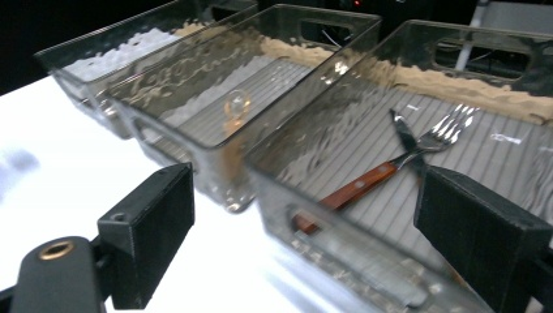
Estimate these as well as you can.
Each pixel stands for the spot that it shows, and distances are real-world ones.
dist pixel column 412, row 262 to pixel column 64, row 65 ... 18.2 inches
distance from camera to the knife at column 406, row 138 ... 10.9 inches
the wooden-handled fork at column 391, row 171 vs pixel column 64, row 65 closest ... The wooden-handled fork at column 391, row 171
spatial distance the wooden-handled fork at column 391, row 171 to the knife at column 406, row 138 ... 2.0 inches
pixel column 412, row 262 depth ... 4.7 inches
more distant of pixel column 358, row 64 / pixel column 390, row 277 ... Pixel column 358, row 64
